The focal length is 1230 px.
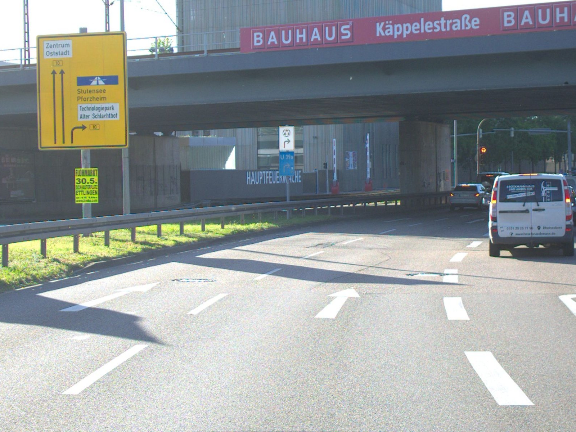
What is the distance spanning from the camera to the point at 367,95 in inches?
1967

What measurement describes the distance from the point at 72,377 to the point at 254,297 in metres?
8.46

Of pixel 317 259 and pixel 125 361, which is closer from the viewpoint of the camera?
pixel 125 361

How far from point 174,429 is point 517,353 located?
531 centimetres

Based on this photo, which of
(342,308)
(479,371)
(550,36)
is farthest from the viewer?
(550,36)

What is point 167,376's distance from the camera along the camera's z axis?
1065cm

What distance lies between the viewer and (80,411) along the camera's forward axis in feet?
28.9

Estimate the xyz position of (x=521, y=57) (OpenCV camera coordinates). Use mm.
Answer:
(8424, -5703, 44665)

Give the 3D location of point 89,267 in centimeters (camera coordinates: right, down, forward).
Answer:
(-367, 95, 2276)

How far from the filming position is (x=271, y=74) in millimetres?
51974

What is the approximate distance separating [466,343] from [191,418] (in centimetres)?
533

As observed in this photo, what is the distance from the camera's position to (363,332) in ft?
47.3

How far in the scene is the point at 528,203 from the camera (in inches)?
1072

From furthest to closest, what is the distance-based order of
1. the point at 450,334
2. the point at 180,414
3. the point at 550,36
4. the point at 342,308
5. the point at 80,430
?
1. the point at 550,36
2. the point at 342,308
3. the point at 450,334
4. the point at 180,414
5. the point at 80,430

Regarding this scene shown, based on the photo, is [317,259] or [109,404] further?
[317,259]

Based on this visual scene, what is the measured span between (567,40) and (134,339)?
110 feet

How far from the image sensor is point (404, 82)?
1936 inches

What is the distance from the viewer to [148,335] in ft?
45.0

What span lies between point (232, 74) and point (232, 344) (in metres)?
38.0

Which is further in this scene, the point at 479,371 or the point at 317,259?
the point at 317,259

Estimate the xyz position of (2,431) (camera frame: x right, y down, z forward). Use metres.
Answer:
(-1.84, 1.37, 7.91)

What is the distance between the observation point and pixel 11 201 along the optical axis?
64676 millimetres

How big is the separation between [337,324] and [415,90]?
34753 millimetres
